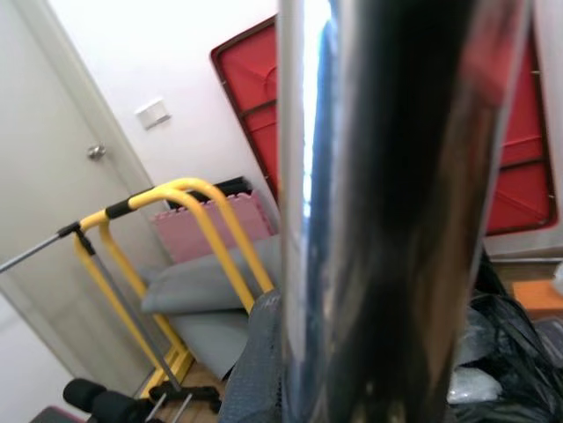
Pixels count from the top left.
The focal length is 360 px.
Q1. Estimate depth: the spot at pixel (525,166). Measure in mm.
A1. Looks like 972 mm.

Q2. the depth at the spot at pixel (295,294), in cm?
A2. It's 6.6 cm away.

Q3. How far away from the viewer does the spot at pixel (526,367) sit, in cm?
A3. It's roughly 68.4 cm from the lens.

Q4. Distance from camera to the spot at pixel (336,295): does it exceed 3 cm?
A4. Yes

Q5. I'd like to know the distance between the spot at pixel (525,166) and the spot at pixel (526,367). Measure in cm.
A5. Close to 54.5 cm.

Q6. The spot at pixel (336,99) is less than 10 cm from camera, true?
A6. Yes

